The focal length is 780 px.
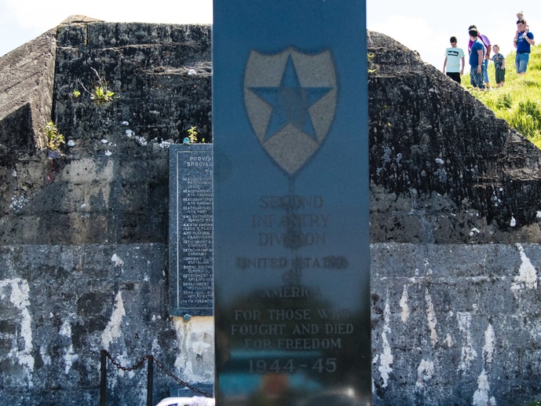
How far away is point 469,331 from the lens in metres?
8.86

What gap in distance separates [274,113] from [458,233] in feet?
14.8

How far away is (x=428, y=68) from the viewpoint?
31.6 ft

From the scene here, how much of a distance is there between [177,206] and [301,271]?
12.8ft

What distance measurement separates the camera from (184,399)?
6.57 m

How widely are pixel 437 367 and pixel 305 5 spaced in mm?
5073

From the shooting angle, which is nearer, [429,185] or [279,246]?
[279,246]

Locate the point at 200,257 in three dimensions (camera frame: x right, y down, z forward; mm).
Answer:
(-778, 604, 8675)

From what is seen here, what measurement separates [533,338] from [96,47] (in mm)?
6325

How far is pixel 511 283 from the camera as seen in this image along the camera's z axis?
894cm

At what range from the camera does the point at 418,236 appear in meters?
9.00

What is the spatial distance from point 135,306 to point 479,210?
13.6 feet

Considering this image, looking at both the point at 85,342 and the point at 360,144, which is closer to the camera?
the point at 360,144

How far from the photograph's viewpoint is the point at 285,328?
503 cm

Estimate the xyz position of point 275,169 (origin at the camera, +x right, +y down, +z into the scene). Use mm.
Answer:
(32, -224, 5153)

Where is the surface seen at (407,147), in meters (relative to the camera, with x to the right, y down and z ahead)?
(1.64, -0.67, 9.28)

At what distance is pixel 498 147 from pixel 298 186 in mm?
4977

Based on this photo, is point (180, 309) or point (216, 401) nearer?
point (216, 401)

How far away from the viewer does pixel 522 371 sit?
887 centimetres

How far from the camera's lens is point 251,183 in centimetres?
515

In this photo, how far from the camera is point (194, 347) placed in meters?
8.74
